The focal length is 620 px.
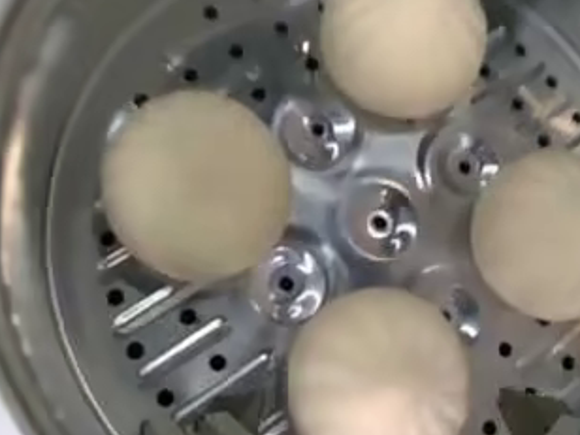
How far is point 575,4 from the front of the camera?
0.929ft

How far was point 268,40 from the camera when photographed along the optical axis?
29.8cm

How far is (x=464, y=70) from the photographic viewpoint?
269 millimetres

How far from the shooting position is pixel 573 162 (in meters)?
0.254

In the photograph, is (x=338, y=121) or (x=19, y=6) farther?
(x=338, y=121)

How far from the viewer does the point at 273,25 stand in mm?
300

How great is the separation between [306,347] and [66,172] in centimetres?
12.2

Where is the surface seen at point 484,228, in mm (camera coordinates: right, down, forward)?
(85, 5, 262)

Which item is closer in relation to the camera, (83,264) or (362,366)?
(362,366)

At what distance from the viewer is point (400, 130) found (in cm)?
29.2

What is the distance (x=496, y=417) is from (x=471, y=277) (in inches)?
2.57

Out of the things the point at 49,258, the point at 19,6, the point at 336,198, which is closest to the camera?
the point at 19,6

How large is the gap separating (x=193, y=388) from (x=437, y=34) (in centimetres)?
18.2

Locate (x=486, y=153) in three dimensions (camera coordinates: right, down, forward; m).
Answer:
(0.095, -0.031, 0.291)

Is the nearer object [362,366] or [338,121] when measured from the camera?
[362,366]

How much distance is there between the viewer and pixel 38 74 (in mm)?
230

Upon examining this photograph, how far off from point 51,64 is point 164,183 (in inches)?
2.31

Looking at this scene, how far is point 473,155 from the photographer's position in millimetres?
290

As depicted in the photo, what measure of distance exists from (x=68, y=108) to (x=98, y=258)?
62 millimetres

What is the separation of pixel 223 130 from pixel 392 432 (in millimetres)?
136

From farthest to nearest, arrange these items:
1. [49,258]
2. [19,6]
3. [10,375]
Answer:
[49,258]
[19,6]
[10,375]

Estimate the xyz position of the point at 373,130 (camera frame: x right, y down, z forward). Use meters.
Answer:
(0.040, -0.041, 0.291)

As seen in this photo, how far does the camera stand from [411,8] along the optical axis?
0.843 ft
